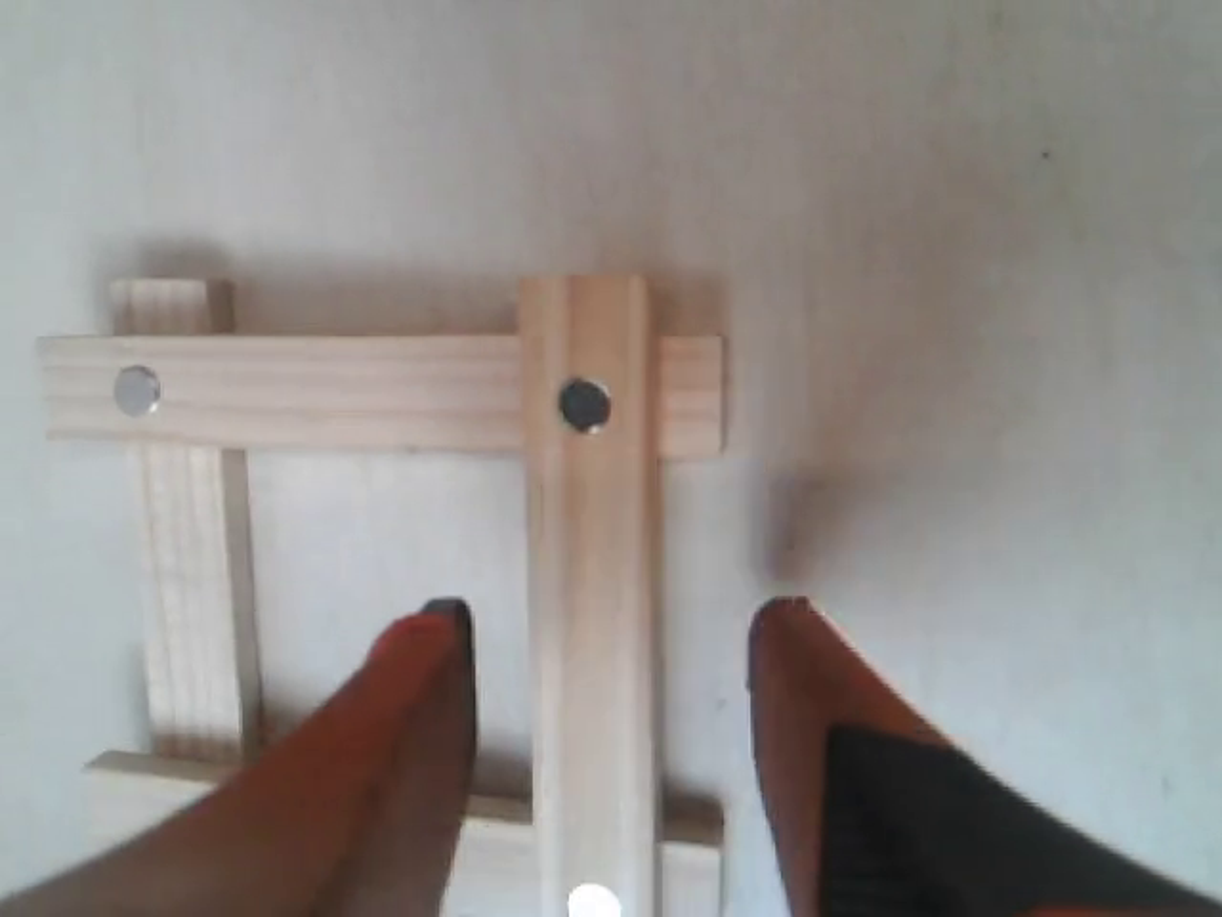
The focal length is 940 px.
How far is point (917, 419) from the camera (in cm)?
13.2
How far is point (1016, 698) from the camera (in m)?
0.13
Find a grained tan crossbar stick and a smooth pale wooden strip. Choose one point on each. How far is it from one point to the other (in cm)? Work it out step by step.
Grained tan crossbar stick: at (596, 396), depth ≈ 12.3 cm
Smooth pale wooden strip: at (583, 325), depth ≈ 12.3 cm
Offset across the image ≈ 0.9 cm
Depth offset = 12.3 − 12.3 = 0.0 cm
Distance = √(offset across the image² + depth offset²) = √(0.9² + 0.0²) = 0.9 cm
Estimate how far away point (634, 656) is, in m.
0.13
